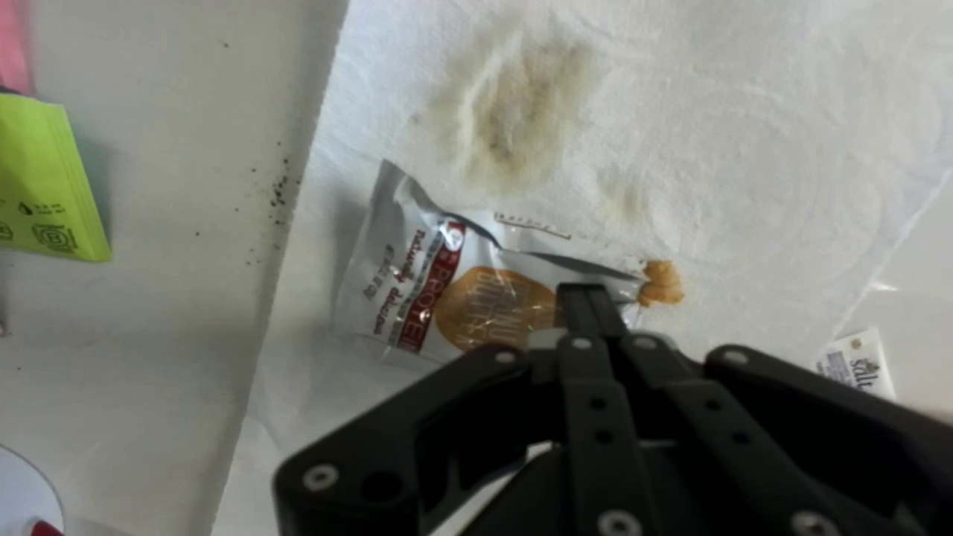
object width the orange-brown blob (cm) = 1.3
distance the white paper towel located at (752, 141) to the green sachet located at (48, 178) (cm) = 21.5
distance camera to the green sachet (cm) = 16.7
